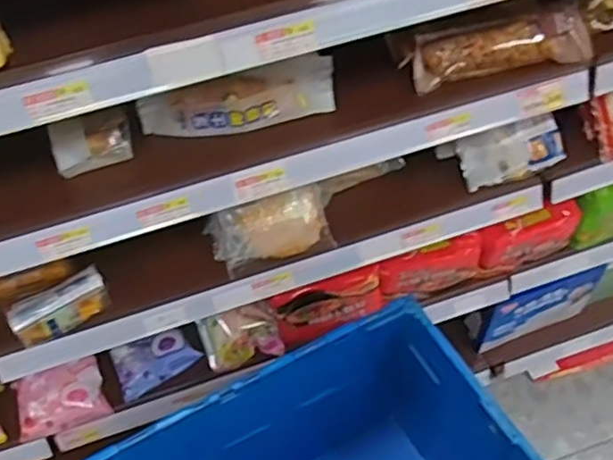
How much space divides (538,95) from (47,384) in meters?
0.880

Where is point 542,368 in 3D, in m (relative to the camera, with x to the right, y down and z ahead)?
(0.537, 0.317, 1.521)

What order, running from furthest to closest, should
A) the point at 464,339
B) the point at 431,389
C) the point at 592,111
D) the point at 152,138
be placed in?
the point at 464,339 → the point at 592,111 → the point at 431,389 → the point at 152,138

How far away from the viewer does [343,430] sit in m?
0.979

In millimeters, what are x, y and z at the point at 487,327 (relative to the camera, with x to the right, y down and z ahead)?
(376, 203, 1376)

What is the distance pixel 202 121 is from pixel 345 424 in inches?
19.59

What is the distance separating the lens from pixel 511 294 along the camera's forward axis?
4.100ft

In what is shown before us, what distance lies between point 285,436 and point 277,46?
569mm

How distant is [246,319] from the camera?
45.20 inches

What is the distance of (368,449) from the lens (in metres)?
1.007

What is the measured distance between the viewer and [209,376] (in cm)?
112.9

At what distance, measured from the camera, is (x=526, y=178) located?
3.326 ft

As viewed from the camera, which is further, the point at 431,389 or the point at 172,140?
the point at 431,389

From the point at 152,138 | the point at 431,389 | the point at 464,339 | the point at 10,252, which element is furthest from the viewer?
the point at 464,339

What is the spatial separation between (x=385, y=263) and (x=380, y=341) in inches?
8.44

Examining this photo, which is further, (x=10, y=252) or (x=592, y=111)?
(x=592, y=111)

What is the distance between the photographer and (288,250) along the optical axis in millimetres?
938

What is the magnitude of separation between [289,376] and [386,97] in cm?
39.2

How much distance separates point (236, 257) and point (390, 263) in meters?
0.291

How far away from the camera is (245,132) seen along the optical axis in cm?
83.4

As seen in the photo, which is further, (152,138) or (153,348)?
(153,348)

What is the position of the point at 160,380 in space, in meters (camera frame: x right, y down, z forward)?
(-0.250, 0.258, 1.089)

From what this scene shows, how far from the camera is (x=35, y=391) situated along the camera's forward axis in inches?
41.79
